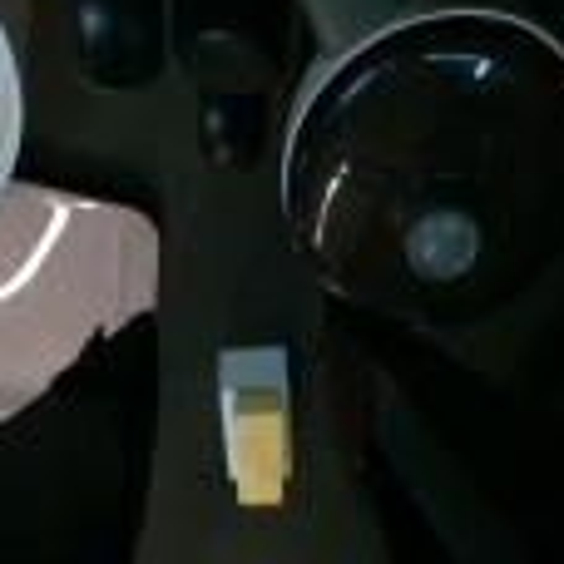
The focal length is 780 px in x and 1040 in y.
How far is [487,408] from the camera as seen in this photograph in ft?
0.331

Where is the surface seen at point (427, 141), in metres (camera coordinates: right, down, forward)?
(0.052, -0.039, 0.289)

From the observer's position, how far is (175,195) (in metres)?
0.352

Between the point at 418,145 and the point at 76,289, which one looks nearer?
the point at 418,145

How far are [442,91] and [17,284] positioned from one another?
0.720ft

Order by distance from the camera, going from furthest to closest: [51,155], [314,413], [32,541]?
[314,413], [51,155], [32,541]

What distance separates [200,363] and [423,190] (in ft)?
0.567

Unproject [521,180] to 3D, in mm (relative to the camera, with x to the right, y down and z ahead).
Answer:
(88, -29, 299)

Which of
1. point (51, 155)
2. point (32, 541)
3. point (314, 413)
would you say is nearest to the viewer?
point (32, 541)

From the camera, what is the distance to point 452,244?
0.296m

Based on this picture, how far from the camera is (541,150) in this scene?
294mm

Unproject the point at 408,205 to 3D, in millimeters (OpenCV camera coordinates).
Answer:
(47, -22, 300)

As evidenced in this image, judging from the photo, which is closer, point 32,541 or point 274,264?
point 32,541

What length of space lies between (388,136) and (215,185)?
9.2cm

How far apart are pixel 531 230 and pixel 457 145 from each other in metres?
0.045

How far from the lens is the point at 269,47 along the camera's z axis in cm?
12.4

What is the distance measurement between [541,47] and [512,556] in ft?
0.732

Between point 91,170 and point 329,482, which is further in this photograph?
point 329,482

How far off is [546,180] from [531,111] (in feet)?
0.082

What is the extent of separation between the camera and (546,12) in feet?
1.001

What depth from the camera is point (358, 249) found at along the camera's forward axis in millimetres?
320

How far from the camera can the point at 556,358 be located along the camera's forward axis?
0.453 m

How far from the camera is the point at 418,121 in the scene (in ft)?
0.937
